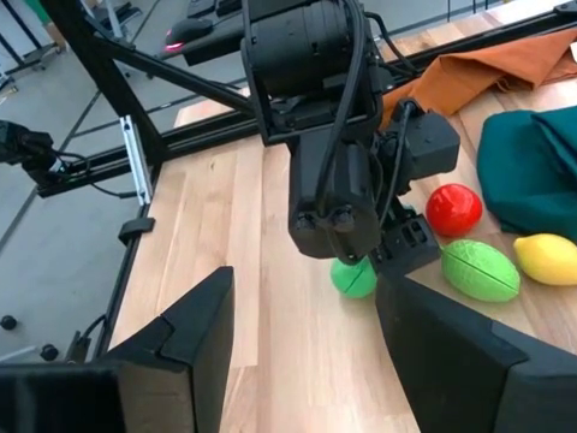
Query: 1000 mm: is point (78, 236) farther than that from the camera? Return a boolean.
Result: True
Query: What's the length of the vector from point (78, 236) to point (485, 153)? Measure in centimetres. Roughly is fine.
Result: 218
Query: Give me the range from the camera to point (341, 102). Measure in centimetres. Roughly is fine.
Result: 22
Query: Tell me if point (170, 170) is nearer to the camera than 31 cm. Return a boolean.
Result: False
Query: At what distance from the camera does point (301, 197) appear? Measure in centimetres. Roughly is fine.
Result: 23
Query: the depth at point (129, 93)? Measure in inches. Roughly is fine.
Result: 25
